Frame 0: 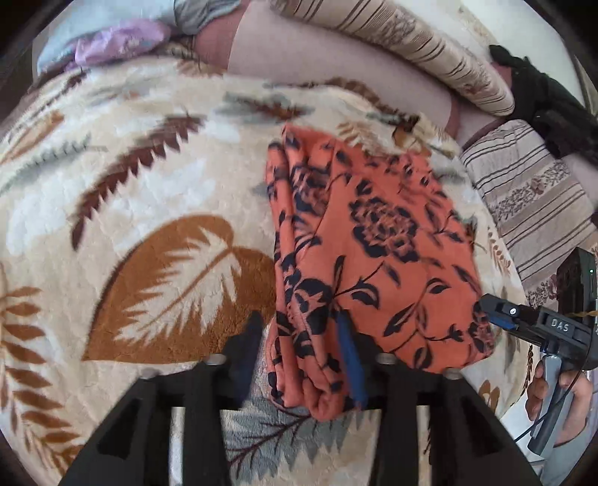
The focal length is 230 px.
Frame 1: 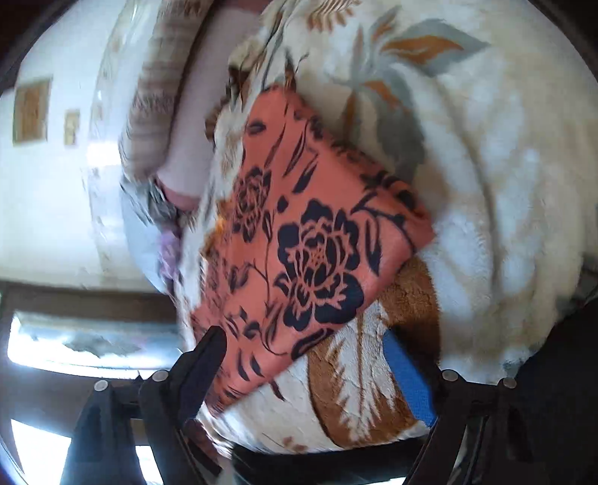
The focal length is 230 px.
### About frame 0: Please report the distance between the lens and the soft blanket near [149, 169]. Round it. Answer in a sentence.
Relative to the camera, the soft blanket near [149, 169] sits at a depth of 18 centimeters.

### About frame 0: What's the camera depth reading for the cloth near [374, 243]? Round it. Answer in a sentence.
The cloth near [374, 243] lies at roughly 17 centimeters from the camera.

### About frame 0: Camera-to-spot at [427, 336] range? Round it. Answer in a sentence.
The spot at [427, 336] lies at roughly 14 centimeters from the camera.

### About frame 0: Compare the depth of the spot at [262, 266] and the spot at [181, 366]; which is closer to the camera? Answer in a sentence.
Between the spot at [262, 266] and the spot at [181, 366], the one that comes first in depth is the spot at [181, 366].

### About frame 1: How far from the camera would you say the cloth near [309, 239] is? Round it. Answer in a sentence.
The z-distance from the camera to the cloth near [309, 239] is 13 centimeters.

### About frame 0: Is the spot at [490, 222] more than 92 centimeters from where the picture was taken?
no

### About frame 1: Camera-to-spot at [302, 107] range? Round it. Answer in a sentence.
The depth of the spot at [302, 107] is 16 centimeters.

